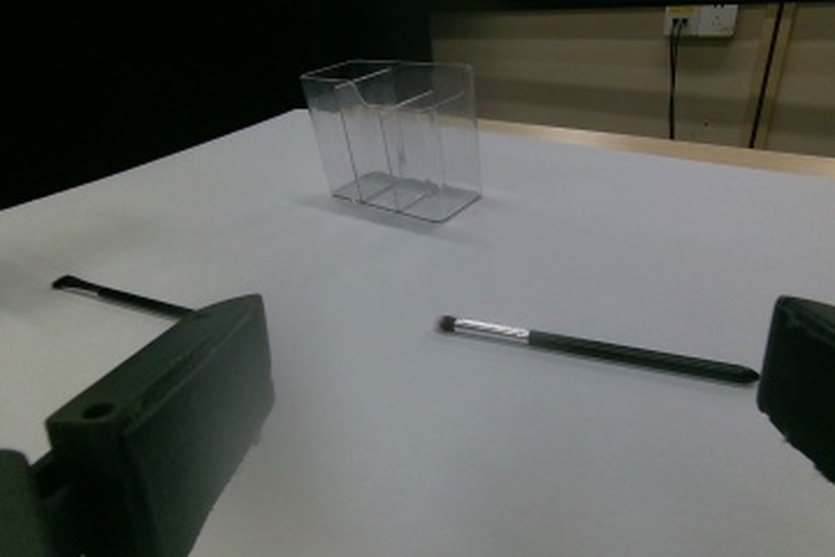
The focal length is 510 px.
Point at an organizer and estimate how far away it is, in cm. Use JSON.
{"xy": [390, 110], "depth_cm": 34.3}
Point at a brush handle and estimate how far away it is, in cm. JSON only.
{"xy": [683, 365], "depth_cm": 22.7}
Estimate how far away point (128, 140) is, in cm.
83.7
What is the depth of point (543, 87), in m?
1.591
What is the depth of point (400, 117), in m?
0.342
